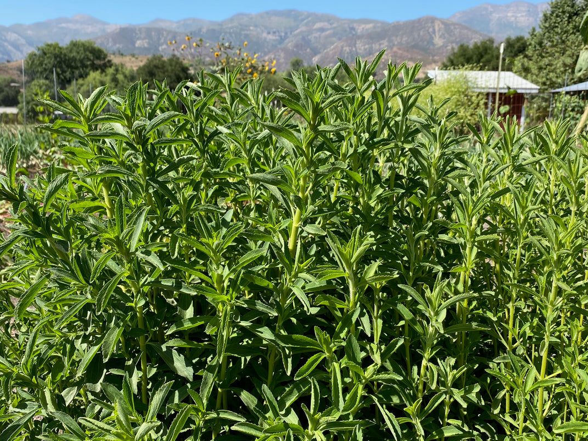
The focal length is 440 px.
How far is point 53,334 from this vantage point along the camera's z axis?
3.65 ft

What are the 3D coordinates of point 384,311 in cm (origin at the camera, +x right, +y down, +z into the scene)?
(27, 27, 130)

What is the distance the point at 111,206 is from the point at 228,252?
352 millimetres

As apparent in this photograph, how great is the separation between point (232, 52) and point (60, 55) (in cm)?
7533

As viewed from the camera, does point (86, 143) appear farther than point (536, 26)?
No

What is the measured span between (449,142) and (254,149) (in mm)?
574

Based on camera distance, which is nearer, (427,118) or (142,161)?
(142,161)

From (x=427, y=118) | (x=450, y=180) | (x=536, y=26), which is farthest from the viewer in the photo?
(x=536, y=26)

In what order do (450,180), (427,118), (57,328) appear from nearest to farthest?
(57,328) < (450,180) < (427,118)

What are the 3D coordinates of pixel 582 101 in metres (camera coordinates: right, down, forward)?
(10.90, -4.49, 16.57)

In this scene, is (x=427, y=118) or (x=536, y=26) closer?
(x=427, y=118)

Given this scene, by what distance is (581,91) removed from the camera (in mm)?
27097

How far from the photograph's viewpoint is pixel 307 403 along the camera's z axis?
4.10ft

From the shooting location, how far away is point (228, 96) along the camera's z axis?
1484mm

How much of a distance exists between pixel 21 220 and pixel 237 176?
1.71 ft

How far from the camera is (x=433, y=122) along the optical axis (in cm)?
133

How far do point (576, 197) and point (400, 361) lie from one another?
0.70 metres

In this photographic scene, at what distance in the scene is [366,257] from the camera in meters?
1.22

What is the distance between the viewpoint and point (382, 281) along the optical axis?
1.05 m

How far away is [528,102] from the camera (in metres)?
30.8

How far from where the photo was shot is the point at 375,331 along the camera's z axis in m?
1.06

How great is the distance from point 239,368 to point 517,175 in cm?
115

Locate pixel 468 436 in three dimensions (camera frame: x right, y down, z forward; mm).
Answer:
(425, 527, 1069)
